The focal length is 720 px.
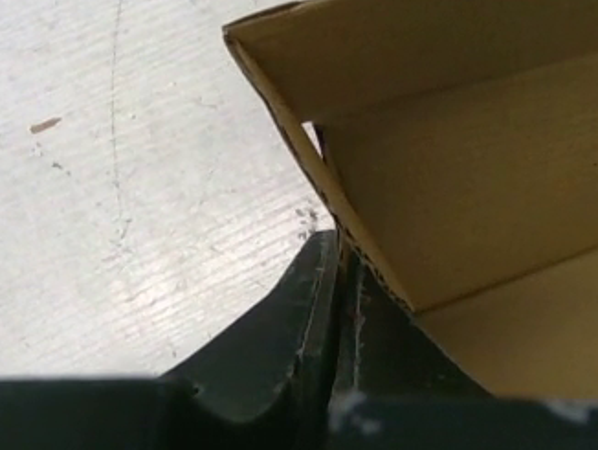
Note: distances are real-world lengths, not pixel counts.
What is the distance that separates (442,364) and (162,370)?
210mm

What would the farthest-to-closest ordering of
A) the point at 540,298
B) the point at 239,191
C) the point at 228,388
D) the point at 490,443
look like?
the point at 239,191 → the point at 540,298 → the point at 228,388 → the point at 490,443

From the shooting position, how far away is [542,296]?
0.233 m

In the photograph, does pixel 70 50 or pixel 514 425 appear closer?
pixel 514 425

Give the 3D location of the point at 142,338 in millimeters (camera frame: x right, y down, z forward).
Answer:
(-58, 42, 281)

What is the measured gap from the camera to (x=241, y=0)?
11.23 inches

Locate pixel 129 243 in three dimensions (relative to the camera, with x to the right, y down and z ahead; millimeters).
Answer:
(-64, 7, 284)

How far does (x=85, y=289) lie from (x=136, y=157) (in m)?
0.054

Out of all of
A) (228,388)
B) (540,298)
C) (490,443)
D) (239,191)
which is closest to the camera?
(490,443)

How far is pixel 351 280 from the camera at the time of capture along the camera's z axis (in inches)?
4.62

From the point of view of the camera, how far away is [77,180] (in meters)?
0.288

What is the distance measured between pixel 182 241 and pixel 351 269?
0.167 m

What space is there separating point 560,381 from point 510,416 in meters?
0.228

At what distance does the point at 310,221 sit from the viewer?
0.907ft

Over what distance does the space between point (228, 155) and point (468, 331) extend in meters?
0.113

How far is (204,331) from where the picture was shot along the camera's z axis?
27.8 cm

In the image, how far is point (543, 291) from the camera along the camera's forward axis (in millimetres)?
232

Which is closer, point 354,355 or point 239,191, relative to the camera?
point 354,355

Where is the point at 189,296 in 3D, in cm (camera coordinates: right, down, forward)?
(-4.1, 2.7, 28.0)

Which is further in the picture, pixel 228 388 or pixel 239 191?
pixel 239 191

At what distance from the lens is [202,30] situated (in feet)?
0.940

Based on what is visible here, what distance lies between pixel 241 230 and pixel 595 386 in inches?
5.47

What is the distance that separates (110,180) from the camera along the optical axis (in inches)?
11.29
